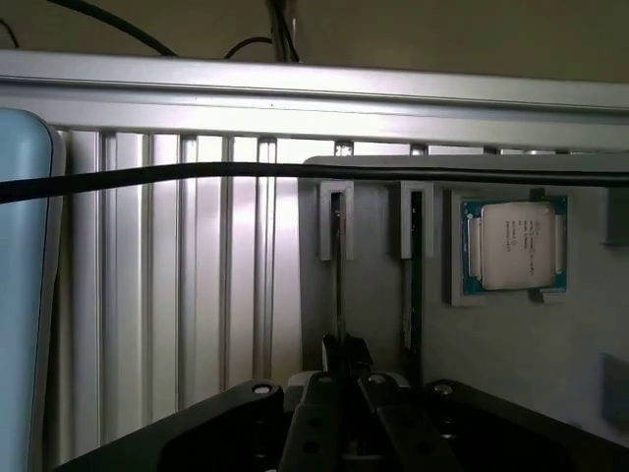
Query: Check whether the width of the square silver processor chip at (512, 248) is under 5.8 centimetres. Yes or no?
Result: yes
